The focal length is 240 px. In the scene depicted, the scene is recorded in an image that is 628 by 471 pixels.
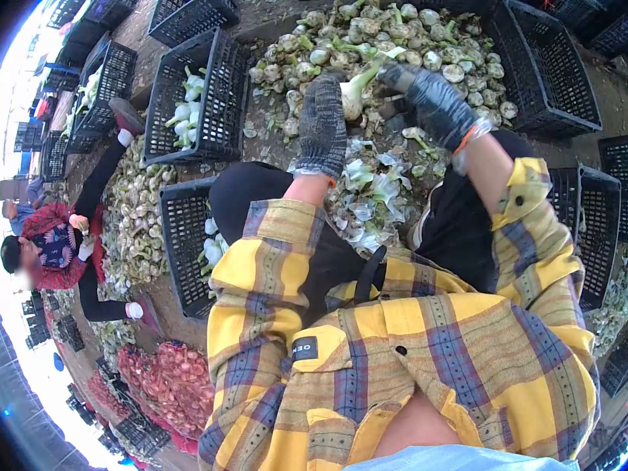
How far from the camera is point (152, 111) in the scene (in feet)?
2.042

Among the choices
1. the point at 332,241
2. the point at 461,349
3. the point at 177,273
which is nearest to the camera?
the point at 461,349

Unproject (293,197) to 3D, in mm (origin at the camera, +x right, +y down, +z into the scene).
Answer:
(-24, -45, 284)

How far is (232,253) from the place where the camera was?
272 millimetres

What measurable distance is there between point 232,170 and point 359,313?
0.843ft

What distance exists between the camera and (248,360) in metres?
0.219

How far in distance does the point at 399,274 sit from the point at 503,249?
166 millimetres

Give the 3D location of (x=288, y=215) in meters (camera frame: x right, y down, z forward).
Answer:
(-0.029, -0.023, 0.272)

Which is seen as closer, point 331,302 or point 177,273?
point 331,302

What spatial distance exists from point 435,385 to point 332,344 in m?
0.114

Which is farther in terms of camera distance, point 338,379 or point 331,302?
point 331,302

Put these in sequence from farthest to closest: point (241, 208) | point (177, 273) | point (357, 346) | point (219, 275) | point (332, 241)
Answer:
point (177, 273) → point (332, 241) → point (241, 208) → point (219, 275) → point (357, 346)

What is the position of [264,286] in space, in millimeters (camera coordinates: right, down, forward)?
(-54, 55, 254)

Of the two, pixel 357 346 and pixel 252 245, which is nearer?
pixel 357 346

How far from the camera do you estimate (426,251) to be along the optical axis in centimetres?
38.8

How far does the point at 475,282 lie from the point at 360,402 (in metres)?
0.280

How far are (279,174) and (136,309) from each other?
119.6cm

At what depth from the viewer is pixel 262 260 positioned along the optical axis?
0.265 m

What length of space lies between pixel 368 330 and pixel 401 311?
0.047 m

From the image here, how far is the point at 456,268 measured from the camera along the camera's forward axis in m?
0.349

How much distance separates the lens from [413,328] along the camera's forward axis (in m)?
0.230

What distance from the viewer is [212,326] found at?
0.254m

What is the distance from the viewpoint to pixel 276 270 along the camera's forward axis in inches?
10.89
